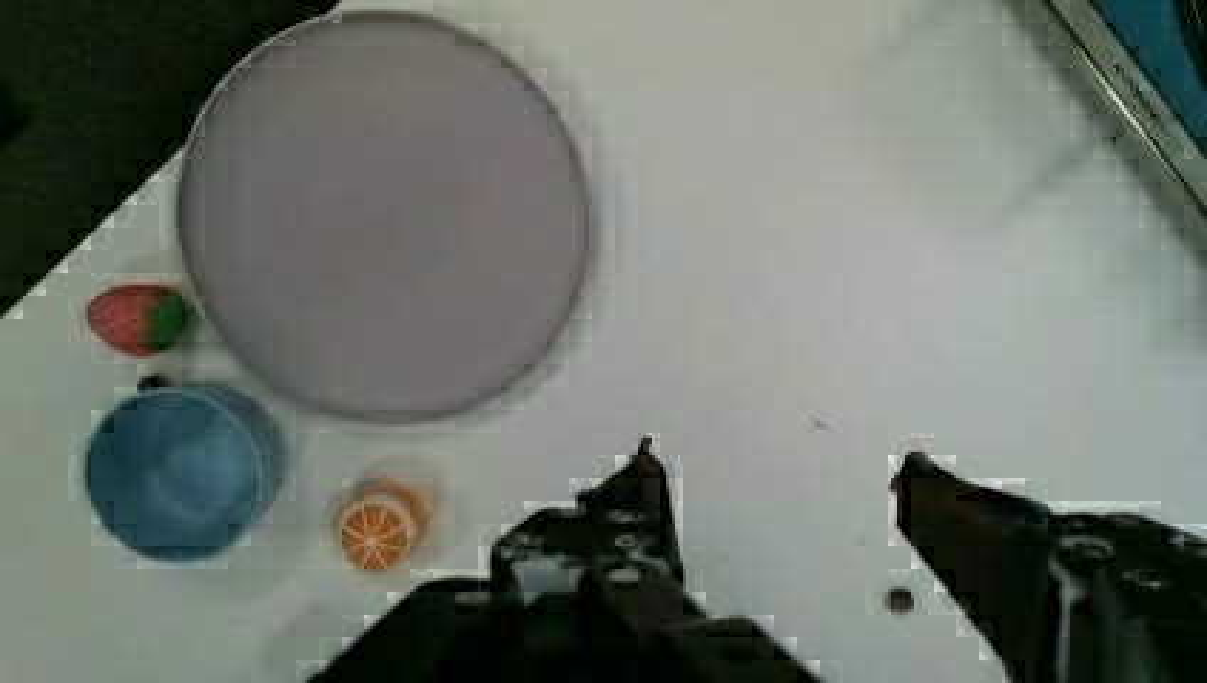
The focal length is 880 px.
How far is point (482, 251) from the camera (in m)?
0.53
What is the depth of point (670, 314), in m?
0.53
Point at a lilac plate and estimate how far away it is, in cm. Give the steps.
Position in the image: (385, 214)
Endpoints: (177, 216), (590, 216)
Span in the image = 590 - 177 = 413 px
Physical span ≈ 24.1 cm
Distance = focal length * physical span / span in the image = 880 * 24.1 / 413 = 51.4 cm
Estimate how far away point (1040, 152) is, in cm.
53.5
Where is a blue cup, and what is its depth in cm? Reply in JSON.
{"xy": [177, 470], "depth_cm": 52.2}
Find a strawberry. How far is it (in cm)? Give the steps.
Position in the image: (135, 317)
Endpoints: (138, 286), (138, 357)
Span in the image = 357 - 286 = 71 px
Physical span ≈ 4.1 cm
Distance = focal length * physical span / span in the image = 880 * 4.1 / 71 = 50.8 cm
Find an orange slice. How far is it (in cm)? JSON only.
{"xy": [380, 525], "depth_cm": 50.3}
